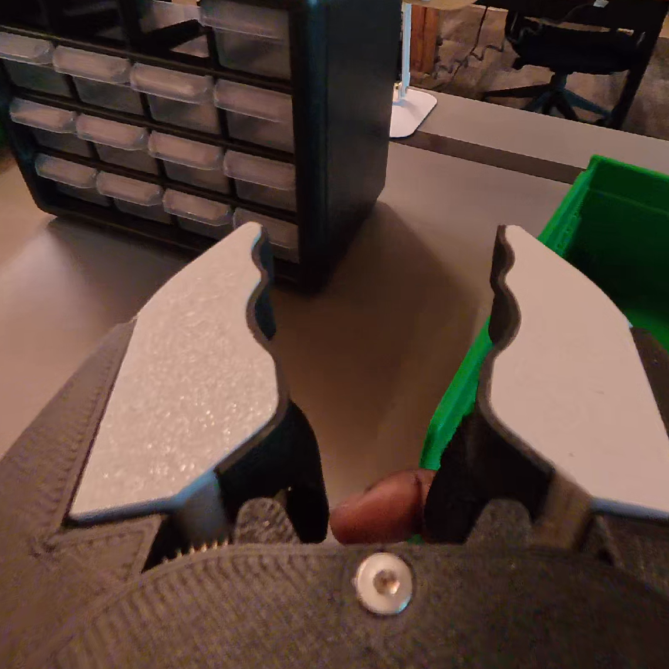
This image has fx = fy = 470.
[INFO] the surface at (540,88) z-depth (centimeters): 202.1
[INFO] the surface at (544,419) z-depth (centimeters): 7.2
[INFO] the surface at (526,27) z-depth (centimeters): 169.6
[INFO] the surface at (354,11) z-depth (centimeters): 25.2
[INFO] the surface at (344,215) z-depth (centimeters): 36.0
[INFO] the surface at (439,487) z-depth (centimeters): 17.0
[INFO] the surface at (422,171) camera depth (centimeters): 50.1
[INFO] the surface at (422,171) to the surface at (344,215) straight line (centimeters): 19.0
